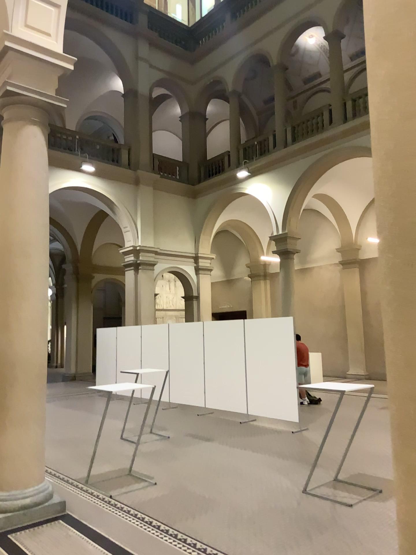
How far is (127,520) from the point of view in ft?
13.4

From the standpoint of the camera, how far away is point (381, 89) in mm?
1588

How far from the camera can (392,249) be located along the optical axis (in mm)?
1484

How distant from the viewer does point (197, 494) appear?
184 inches

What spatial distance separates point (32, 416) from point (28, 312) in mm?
1015

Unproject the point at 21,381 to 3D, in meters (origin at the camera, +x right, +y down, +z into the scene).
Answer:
(-1.79, 1.06, 4.45)

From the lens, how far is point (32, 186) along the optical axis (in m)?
4.81

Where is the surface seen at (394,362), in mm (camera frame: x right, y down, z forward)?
(592, 286, 1458)

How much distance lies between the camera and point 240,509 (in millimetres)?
4336

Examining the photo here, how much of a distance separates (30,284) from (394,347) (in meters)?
3.95

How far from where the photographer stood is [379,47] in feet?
5.23

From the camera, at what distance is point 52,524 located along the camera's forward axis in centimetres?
407

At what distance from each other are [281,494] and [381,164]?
13.4 ft

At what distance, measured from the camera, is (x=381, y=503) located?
4.41m

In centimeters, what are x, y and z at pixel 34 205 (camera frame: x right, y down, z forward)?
(-180, -68, 480)
